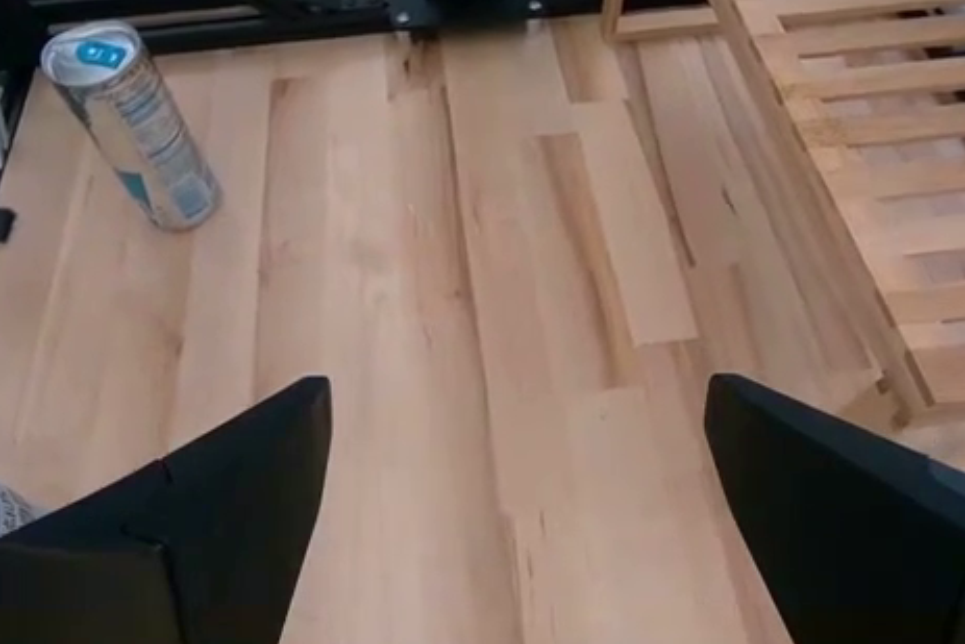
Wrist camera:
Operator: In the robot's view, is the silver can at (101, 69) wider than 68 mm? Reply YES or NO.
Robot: NO
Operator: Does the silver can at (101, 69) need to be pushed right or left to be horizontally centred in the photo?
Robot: right
